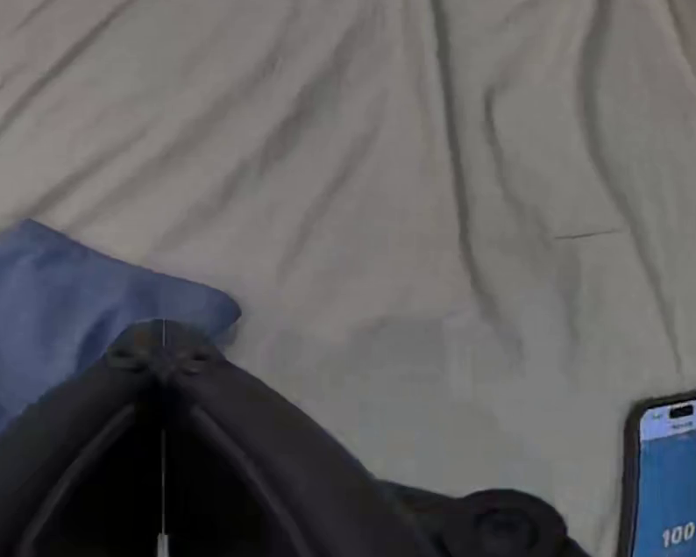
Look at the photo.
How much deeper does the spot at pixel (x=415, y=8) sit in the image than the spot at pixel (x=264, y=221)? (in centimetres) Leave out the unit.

8.9

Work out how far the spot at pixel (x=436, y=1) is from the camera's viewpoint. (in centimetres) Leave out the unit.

39.5

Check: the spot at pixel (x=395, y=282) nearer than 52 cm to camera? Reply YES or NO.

YES

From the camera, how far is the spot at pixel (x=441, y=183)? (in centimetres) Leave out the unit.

31.5

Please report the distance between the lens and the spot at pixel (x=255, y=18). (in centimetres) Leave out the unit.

37.8

